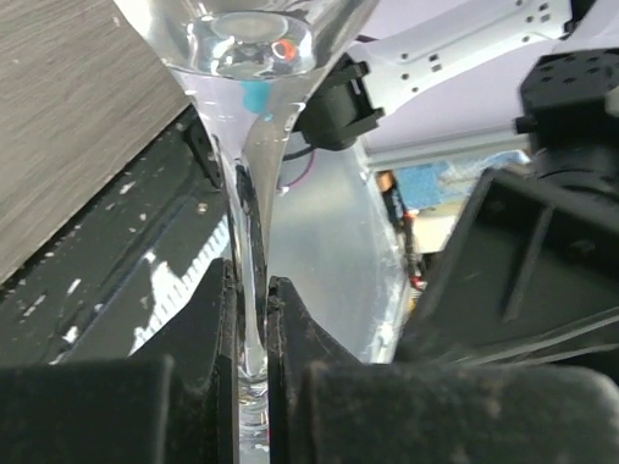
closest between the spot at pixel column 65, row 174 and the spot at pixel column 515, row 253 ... The spot at pixel column 515, row 253.
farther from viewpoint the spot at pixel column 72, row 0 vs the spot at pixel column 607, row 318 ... The spot at pixel column 72, row 0.
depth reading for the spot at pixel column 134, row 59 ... 44.1 cm.
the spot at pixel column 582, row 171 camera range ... 24.7 cm.
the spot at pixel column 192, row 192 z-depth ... 49.1 cm.
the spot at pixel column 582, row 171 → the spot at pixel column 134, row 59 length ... 35.7 cm.
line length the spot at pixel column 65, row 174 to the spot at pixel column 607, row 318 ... 34.3 cm.
